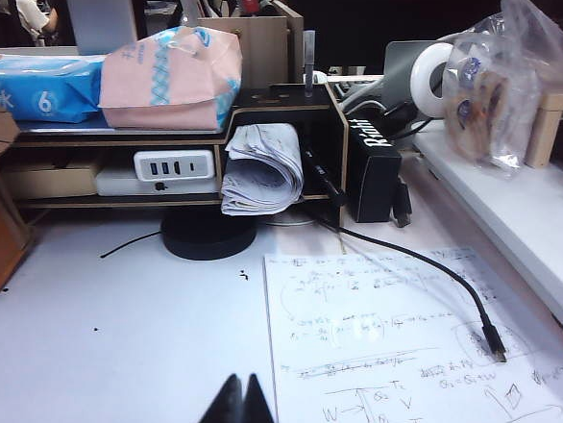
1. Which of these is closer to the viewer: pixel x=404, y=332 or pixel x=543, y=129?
pixel x=404, y=332
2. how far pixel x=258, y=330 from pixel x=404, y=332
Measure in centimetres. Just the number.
11.4
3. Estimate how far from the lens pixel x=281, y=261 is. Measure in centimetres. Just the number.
43.0
